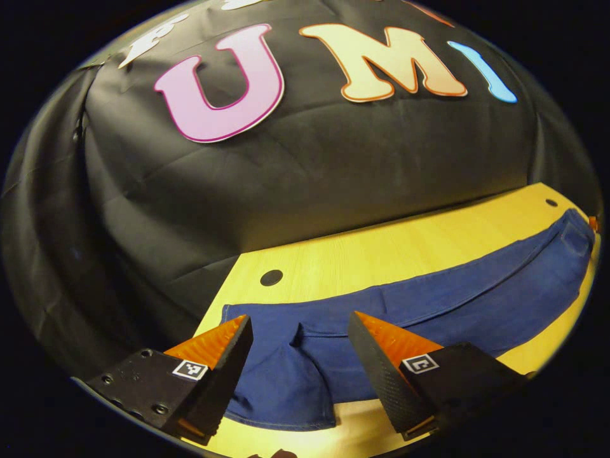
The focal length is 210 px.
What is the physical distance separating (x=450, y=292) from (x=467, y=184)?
38.2 centimetres

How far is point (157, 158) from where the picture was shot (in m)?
0.39

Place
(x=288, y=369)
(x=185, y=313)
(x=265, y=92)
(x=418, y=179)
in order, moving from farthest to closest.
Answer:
1. (x=185, y=313)
2. (x=418, y=179)
3. (x=265, y=92)
4. (x=288, y=369)

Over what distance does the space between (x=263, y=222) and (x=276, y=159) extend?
0.19 meters

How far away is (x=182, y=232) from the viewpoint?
1.687 ft

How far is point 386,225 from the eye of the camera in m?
0.48

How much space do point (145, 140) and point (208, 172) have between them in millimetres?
222

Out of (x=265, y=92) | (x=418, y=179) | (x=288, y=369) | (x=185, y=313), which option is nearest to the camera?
(x=288, y=369)

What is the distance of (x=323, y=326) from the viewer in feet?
0.90

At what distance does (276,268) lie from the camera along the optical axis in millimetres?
467

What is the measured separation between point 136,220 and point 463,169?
95.1cm

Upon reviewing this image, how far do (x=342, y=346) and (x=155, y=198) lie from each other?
584 mm

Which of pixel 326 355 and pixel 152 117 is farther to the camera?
pixel 152 117

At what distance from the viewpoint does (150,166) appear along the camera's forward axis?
39.5 centimetres

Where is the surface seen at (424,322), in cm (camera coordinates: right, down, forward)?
(16.4, 14.4, 21.5)

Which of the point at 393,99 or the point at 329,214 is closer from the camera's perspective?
the point at 393,99

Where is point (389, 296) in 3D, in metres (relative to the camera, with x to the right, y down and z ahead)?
(0.134, 0.119, 0.285)

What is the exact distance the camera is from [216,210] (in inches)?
18.99

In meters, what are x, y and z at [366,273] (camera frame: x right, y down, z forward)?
(0.115, 0.095, 0.360)

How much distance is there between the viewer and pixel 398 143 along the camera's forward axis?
37.8 cm

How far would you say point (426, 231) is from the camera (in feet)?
1.33

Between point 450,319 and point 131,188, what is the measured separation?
0.79 m

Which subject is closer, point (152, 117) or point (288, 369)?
point (288, 369)
